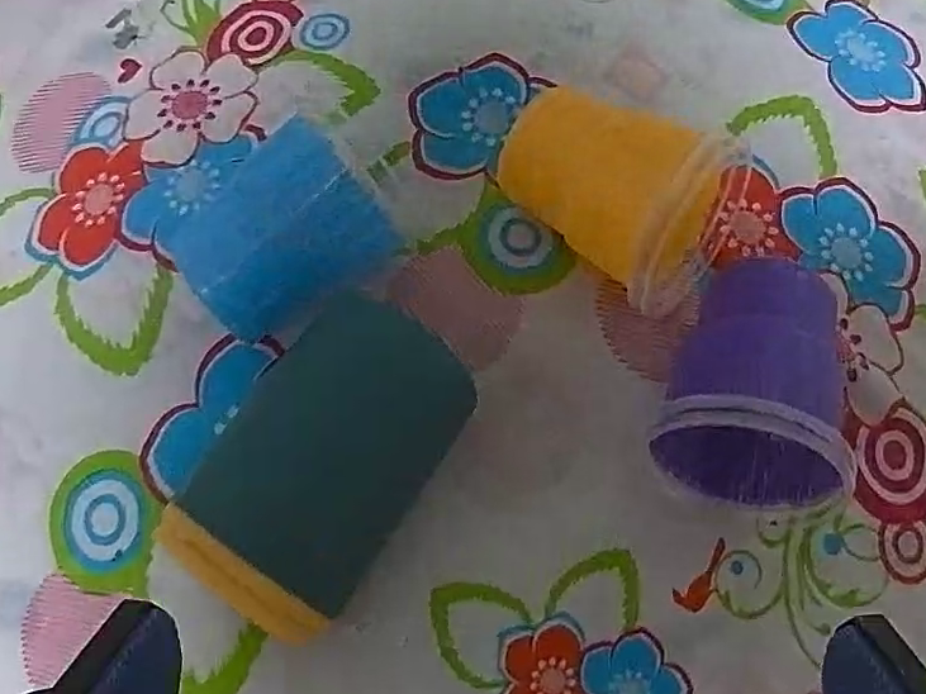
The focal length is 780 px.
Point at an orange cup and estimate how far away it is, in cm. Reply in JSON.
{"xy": [611, 207], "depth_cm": 26.9}
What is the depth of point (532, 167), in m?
0.29
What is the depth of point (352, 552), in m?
0.24
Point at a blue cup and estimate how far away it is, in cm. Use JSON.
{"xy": [281, 232], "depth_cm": 26.0}
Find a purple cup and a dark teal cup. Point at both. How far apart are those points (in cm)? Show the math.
Purple cup: at (756, 390), depth ~ 23.1 cm
Dark teal cup: at (326, 466), depth ~ 23.7 cm
Offset across the image ~ 13.5 cm
Depth offset = 23.7 - 23.1 = 0.6 cm
Straight-line distance = sqrt(offset across the image**2 + depth offset**2) = sqrt(13.5**2 + 0.6**2) = 13.5 cm
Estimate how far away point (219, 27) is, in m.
0.37
